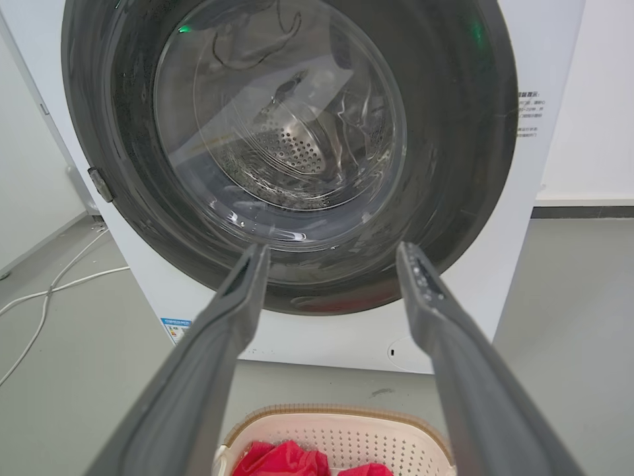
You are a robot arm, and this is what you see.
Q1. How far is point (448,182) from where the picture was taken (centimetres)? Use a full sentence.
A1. Point (448,182) is at a depth of 34.6 cm.

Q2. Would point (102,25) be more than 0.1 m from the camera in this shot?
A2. yes

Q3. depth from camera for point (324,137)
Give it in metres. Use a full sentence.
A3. In this image, the depth of point (324,137) is roughly 0.432 m.

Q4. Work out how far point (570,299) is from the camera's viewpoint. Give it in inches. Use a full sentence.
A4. Along the camera's viewing axis, point (570,299) is 29.4 in out.

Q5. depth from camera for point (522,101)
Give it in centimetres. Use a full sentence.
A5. The camera sees point (522,101) at a depth of 32.0 cm.

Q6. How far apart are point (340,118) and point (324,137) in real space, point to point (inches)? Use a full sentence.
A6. The actual distance between point (340,118) and point (324,137) is close to 1.3 in.

